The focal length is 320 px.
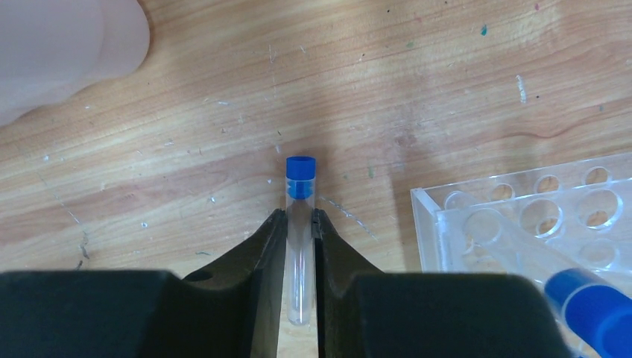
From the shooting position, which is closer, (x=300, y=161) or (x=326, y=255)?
(x=326, y=255)

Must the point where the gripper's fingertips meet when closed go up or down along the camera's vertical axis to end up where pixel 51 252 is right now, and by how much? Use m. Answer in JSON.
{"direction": "down", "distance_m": 0.020}

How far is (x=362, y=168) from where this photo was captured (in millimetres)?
144

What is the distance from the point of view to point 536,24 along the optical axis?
0.411 feet

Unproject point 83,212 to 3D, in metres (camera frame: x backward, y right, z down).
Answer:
(-0.161, -0.116, 0.018)

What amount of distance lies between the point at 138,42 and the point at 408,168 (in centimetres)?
12.1

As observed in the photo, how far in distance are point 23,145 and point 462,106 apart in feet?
0.674

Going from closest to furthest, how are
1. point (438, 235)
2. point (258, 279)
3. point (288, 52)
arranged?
point (258, 279) → point (438, 235) → point (288, 52)

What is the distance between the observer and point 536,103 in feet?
0.433

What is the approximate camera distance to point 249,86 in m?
0.139

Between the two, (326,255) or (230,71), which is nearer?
(326,255)

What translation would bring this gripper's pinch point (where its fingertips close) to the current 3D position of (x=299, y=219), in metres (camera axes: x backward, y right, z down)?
(-0.001, 0.000, 0.000)

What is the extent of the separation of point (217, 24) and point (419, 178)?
11.0 centimetres

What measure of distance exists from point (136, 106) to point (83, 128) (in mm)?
30

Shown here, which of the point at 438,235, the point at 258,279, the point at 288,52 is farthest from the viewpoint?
the point at 288,52

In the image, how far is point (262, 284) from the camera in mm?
81

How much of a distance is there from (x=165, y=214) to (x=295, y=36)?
0.341 ft

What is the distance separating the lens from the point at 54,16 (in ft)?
0.258

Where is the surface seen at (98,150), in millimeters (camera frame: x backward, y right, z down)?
(-152, -103, -13)

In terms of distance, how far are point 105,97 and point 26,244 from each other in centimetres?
9.5

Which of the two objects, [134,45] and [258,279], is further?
[134,45]

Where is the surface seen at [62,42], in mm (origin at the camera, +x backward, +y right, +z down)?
(-84, -66, -35)

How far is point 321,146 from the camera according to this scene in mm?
143

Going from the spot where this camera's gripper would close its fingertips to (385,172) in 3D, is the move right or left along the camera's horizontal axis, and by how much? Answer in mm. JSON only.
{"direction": "right", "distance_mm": 39}

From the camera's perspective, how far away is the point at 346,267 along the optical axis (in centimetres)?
8.2

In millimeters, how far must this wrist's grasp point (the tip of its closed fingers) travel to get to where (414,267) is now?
60

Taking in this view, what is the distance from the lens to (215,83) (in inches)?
5.52
